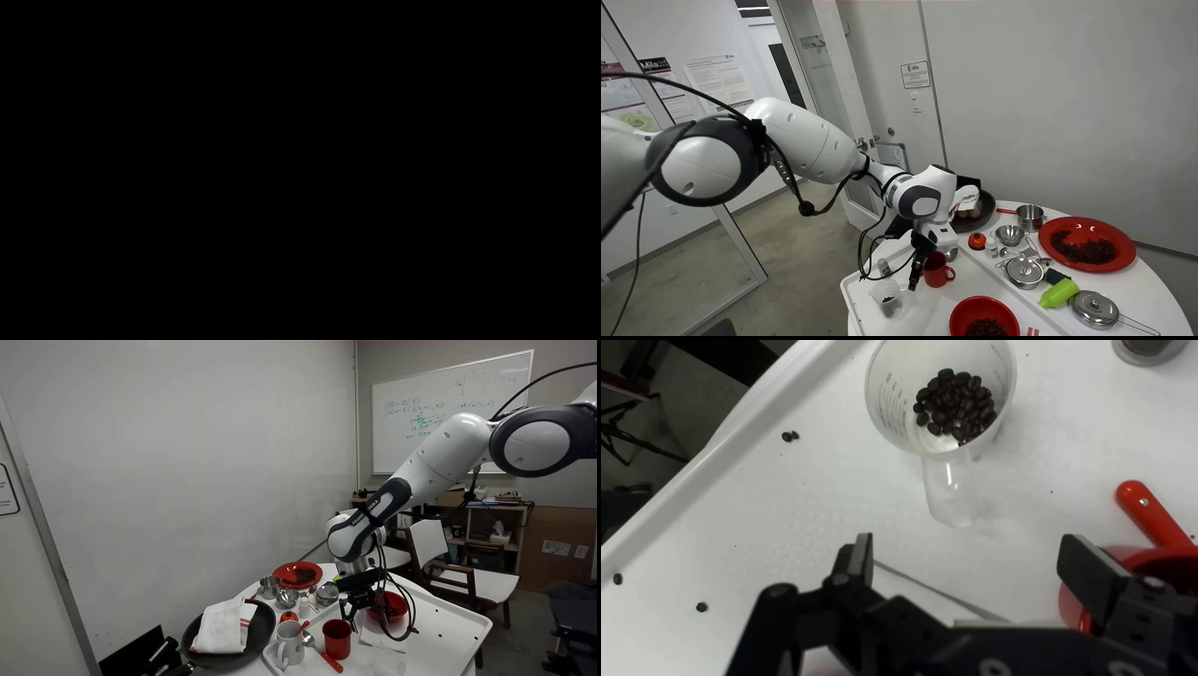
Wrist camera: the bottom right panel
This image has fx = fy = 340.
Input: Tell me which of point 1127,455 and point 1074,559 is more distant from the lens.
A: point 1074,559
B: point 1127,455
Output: B
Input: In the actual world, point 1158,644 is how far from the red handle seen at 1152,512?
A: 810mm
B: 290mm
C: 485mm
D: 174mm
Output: D
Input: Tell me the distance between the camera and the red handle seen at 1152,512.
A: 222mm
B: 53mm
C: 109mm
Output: A
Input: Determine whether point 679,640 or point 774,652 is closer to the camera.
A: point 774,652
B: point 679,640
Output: A
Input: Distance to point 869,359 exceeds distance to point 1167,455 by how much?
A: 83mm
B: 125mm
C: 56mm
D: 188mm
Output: C
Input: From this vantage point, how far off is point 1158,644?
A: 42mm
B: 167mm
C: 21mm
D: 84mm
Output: D
